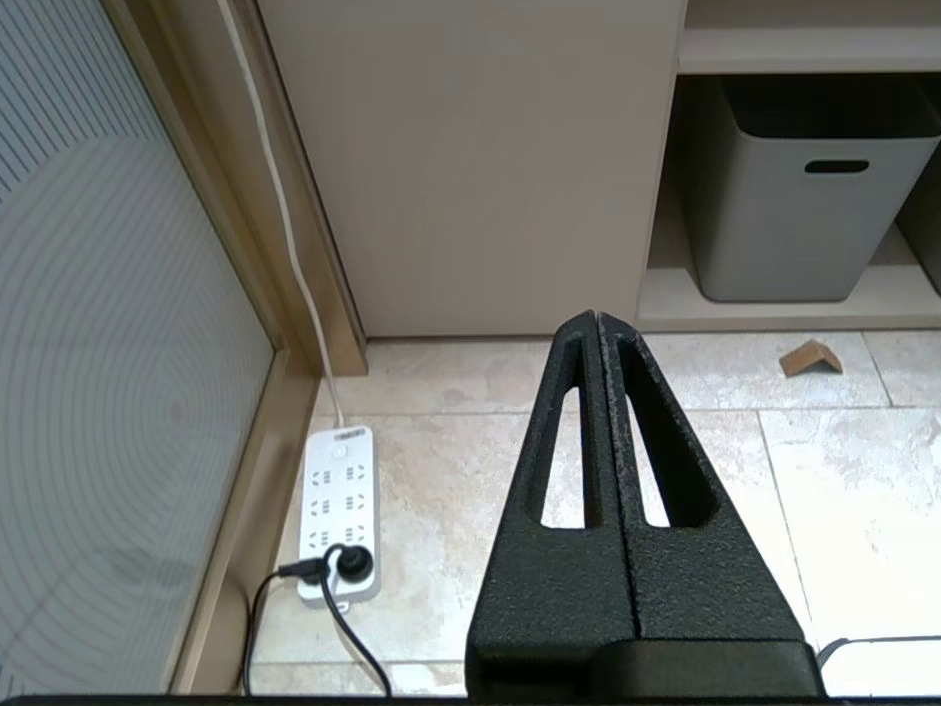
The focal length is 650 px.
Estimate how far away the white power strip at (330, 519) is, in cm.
79.4
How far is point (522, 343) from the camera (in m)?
1.001
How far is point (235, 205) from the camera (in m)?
0.708
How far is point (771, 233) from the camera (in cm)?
88.4
